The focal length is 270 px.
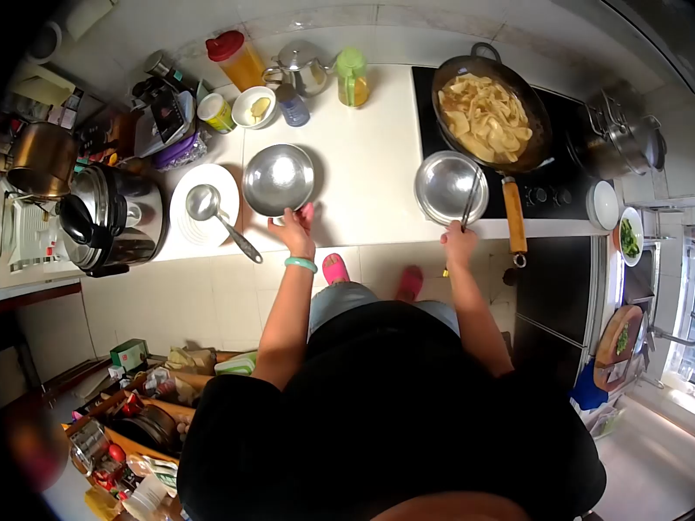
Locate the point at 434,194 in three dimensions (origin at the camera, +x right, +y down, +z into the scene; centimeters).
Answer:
(19.4, -14.8, 56.3)

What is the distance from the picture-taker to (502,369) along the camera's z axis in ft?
1.143

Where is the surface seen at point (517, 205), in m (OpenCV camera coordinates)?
(0.321, -0.106, 0.425)

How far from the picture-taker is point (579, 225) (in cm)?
75.0

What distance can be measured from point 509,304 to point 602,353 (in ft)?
2.832

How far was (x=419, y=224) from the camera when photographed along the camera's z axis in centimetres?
70.7

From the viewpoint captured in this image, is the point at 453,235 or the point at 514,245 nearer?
the point at 514,245

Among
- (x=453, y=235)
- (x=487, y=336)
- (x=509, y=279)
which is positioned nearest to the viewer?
(x=487, y=336)

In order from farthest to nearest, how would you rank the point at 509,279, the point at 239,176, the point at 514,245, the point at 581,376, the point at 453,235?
1. the point at 509,279
2. the point at 581,376
3. the point at 239,176
4. the point at 453,235
5. the point at 514,245

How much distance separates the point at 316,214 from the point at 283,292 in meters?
0.242

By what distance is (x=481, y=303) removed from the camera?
41.7 centimetres

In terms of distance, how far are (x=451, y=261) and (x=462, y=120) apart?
1.092 feet

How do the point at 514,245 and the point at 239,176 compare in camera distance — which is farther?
the point at 239,176

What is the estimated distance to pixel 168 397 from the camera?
3.293 ft

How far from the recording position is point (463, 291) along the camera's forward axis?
0.443m

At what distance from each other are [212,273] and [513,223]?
1471 millimetres

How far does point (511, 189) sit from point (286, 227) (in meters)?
0.461

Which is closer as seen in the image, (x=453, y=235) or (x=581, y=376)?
(x=453, y=235)

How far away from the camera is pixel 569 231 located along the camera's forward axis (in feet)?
2.590

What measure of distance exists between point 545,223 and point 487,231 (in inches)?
22.26

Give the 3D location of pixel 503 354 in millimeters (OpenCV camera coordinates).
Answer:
(254, 158, 366)

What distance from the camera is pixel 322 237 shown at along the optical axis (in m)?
0.633

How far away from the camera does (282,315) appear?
17.13 inches
